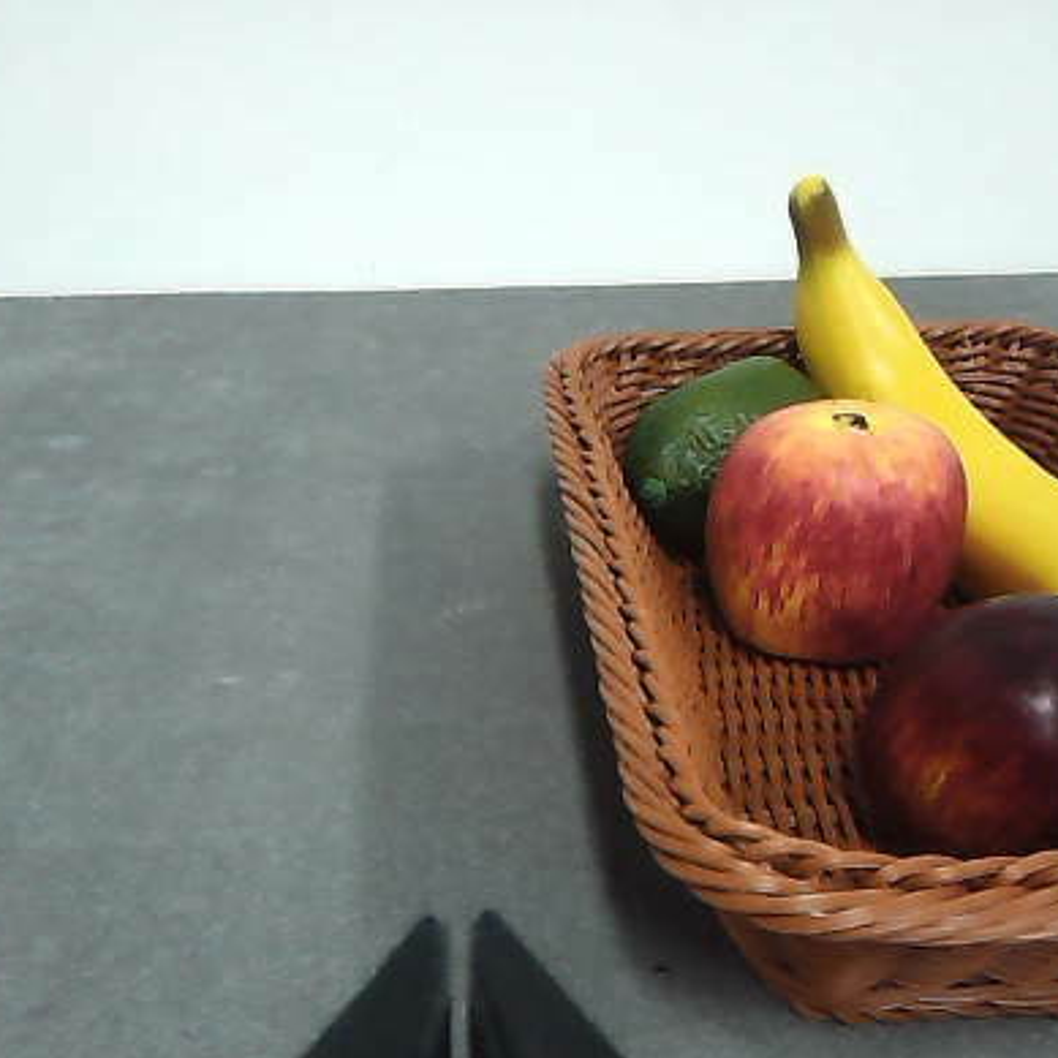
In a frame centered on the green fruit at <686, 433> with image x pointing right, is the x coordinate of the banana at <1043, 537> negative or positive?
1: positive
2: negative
1
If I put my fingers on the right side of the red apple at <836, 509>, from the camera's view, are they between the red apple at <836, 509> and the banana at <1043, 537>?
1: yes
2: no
1
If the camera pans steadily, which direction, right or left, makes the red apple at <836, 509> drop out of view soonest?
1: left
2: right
1
